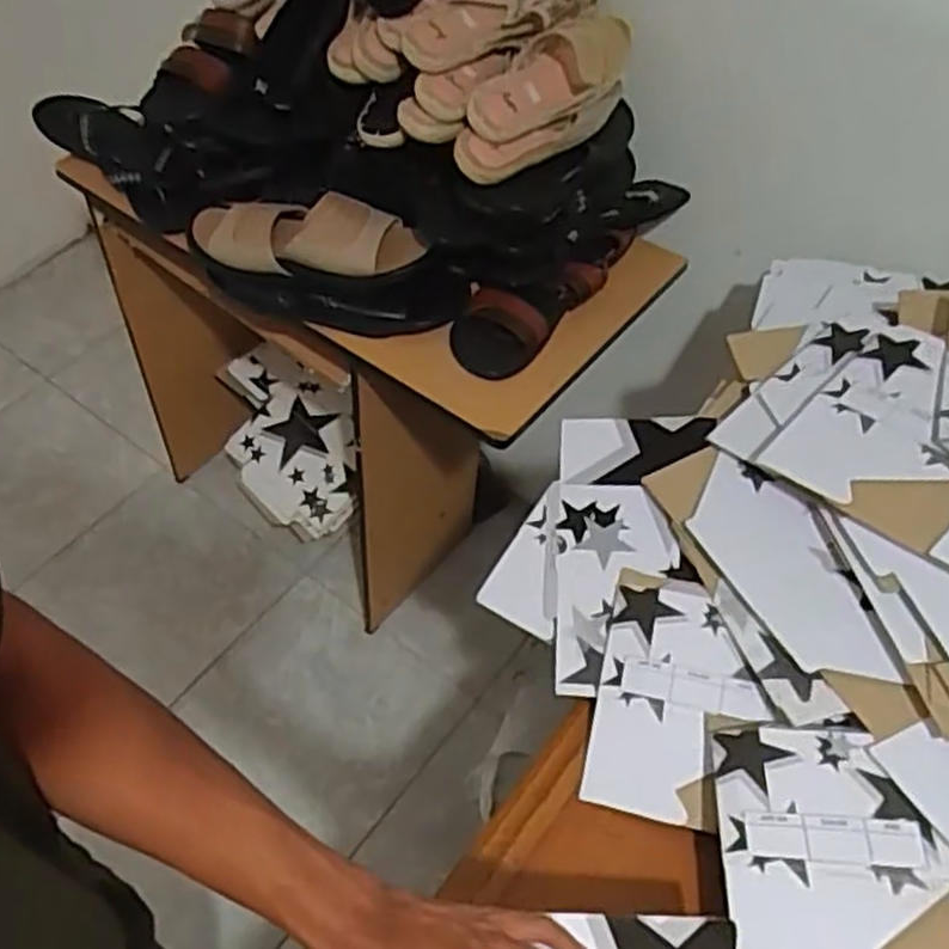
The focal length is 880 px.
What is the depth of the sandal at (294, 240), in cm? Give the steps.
Opposite edges: (190, 239), (425, 244)
Physical size ≈ 27.8 cm
Size in pixels = √((425 − 190)² + (244 − 239)²) = 235 px
Distance from the camera = focal length × physical size / size in pixels = 880 × 27.8 / 235 = 104.1 cm
